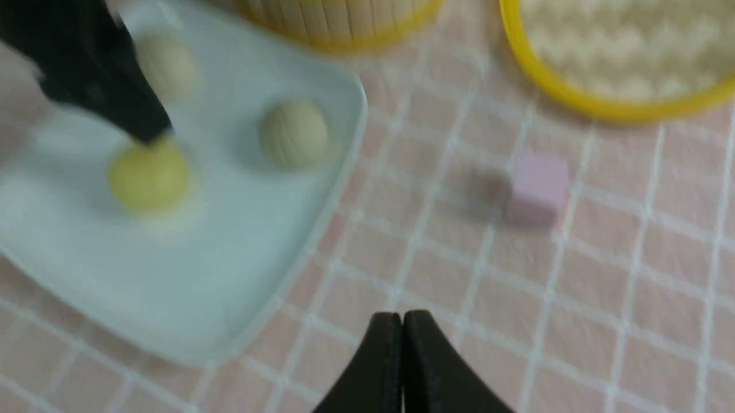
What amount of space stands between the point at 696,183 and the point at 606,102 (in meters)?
0.087

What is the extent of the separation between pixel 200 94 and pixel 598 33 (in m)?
0.323

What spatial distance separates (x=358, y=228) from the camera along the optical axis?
0.384 meters

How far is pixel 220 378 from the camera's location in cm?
34.8

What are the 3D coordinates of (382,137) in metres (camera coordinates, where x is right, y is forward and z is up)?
(0.003, 0.411, 0.062)

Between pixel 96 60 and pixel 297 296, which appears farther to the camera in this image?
pixel 297 296

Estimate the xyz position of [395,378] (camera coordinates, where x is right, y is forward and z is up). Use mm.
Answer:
(3, 87, -27)

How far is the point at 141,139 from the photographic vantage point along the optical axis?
1.073ft

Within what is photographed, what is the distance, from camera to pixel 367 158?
40.5cm

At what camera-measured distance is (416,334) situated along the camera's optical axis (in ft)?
0.332

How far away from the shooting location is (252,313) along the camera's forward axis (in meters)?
0.351

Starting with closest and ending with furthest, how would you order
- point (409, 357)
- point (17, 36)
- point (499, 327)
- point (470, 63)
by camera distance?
point (409, 357)
point (17, 36)
point (499, 327)
point (470, 63)

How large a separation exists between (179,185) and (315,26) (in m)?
0.168

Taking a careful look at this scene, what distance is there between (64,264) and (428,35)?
333mm

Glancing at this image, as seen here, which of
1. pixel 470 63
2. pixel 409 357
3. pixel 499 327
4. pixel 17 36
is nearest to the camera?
pixel 409 357

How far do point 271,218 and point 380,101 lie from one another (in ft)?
0.428

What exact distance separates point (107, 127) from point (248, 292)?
184 millimetres

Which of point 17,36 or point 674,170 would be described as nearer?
point 17,36

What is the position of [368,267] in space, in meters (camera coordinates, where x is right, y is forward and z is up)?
(-0.007, 0.372, -0.037)

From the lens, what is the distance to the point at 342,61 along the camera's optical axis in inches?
17.15

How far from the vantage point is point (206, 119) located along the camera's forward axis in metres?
0.411

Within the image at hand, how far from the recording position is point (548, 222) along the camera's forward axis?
1.223ft
